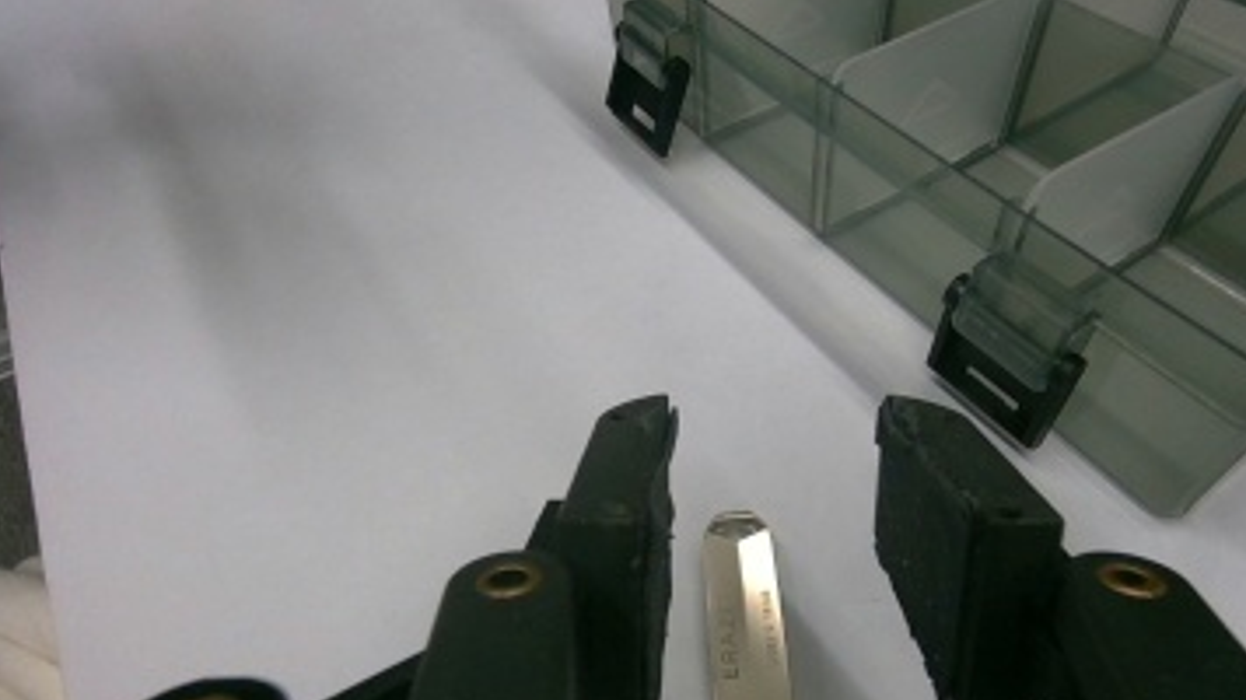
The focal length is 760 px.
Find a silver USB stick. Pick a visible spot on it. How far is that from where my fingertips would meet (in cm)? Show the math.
Where the fingertips would meet: at (772, 456), depth ≈ 11.2 cm
Silver USB stick: at (750, 635), depth ≈ 12.3 cm
Forward = object depth − fingertip depth = 12.3 − 11.2 = 1.1 cm
Right of the fingertips ≈ -0.3 cm
Down from the fingertips ≈ 3.0 cm
Total distance = √(forward² + right² + down²) = √(1.1² + (-0.3)² + 3.0²) = 3.2 cm
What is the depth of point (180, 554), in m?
0.14
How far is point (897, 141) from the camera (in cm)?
13.9
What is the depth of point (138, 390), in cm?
16.3
